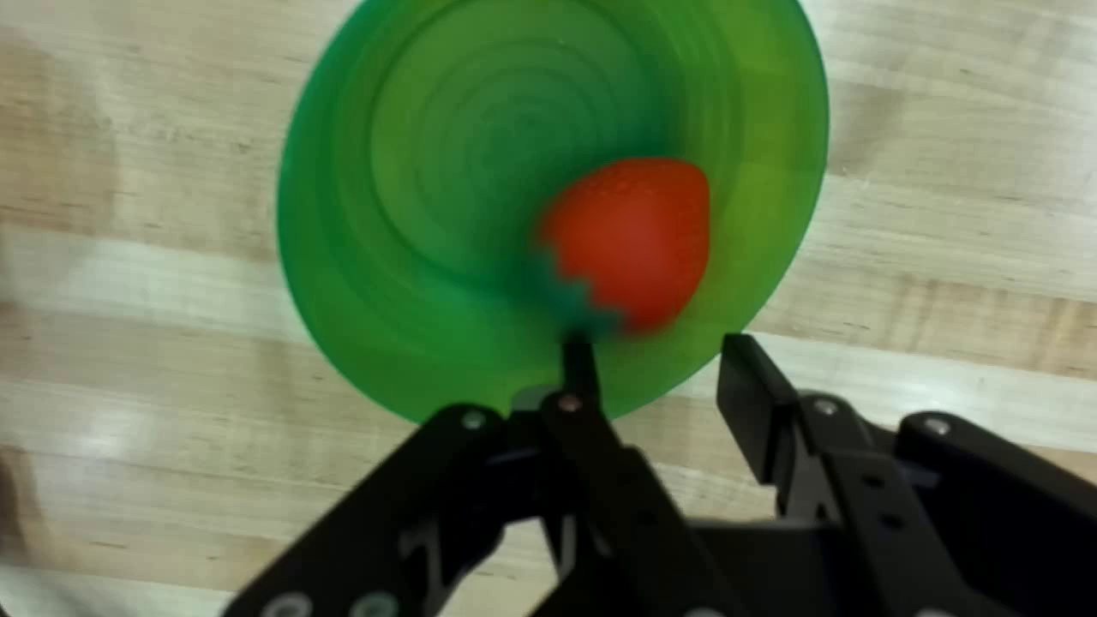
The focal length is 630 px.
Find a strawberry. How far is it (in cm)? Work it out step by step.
Position in the image: (638, 240)
Endpoints: (588, 290), (697, 167)
Size in the image = sqrt((697 - 588)^2 + (290 - 167)^2) = 164 px
True size ≈ 4.5 cm
Distance = focal length * true size / size in the image = 630 * 4.5 / 164 = 17.3 cm
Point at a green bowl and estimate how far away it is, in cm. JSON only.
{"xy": [481, 153], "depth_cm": 18.1}
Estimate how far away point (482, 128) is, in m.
0.179
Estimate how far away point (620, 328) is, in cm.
16.7
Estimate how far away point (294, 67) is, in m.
0.179
